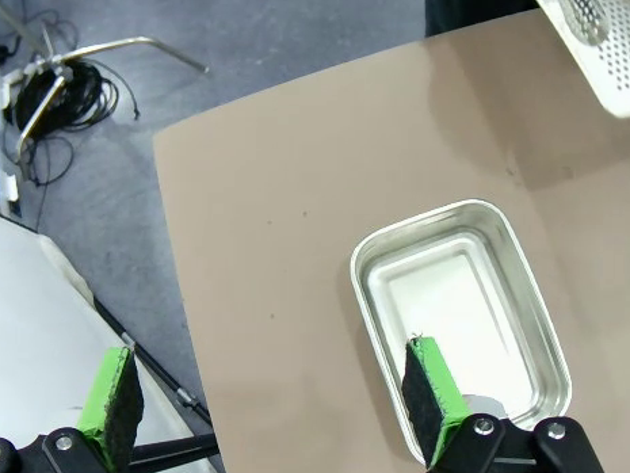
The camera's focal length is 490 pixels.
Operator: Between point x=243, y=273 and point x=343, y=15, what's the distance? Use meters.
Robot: That's roughly 1.390 m.
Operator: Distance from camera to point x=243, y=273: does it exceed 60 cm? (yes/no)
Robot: no
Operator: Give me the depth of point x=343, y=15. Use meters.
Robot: Roughly 1.564 m from the viewpoint.
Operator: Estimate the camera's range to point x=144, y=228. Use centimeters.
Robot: I'd say 146.6 cm.
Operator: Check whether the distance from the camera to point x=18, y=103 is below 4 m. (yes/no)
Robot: yes
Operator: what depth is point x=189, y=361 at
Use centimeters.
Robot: Roughly 132.2 cm from the viewpoint.
